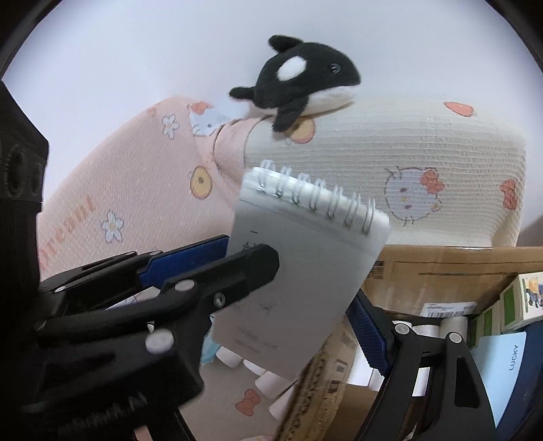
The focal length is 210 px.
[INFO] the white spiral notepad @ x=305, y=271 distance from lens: 95 mm.
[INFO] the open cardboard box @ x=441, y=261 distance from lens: 140 mm.
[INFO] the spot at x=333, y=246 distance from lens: 88 mm.
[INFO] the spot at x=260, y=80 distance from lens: 284 mm.
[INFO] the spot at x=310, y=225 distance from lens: 89 mm.
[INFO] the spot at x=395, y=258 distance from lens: 162 mm.
